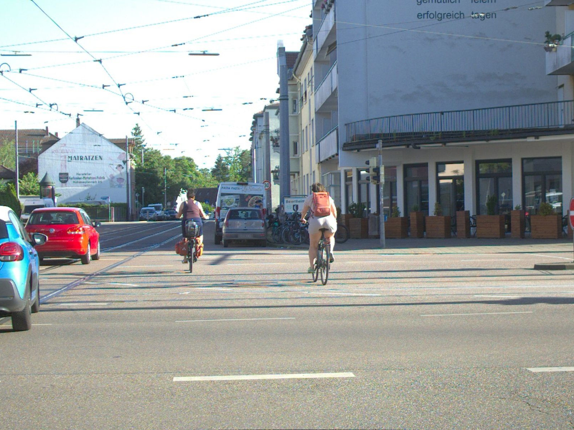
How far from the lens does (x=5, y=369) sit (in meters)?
10.9

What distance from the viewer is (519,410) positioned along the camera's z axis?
869 cm

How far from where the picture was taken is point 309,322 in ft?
48.5

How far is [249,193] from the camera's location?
48739 millimetres

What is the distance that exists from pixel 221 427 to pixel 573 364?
415 centimetres

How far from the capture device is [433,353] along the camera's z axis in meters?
11.8

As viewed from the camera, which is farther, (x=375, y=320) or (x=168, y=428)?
(x=375, y=320)

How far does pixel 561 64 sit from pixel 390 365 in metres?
40.3

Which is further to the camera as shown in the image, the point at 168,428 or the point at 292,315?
the point at 292,315

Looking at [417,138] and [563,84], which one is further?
[563,84]

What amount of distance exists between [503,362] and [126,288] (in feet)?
34.7

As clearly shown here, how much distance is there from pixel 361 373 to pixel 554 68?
4393 cm

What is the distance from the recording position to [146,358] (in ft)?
38.5

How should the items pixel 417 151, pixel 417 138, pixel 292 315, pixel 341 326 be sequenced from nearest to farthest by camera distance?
pixel 341 326 → pixel 292 315 → pixel 417 138 → pixel 417 151

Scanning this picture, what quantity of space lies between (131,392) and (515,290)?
35.1ft

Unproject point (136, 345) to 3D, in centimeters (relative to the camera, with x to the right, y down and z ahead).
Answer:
(-156, 134, 1272)

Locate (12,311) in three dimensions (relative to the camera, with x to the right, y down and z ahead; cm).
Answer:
(-298, 104, 1338)

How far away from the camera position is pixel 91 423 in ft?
27.1

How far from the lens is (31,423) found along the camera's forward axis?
326 inches

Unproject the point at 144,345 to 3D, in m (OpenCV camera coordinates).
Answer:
(-1.47, 1.33, 12.67)

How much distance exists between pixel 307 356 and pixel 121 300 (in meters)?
7.28

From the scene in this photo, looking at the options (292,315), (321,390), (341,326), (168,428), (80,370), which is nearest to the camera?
(168,428)

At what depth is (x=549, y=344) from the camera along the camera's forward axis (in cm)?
1257
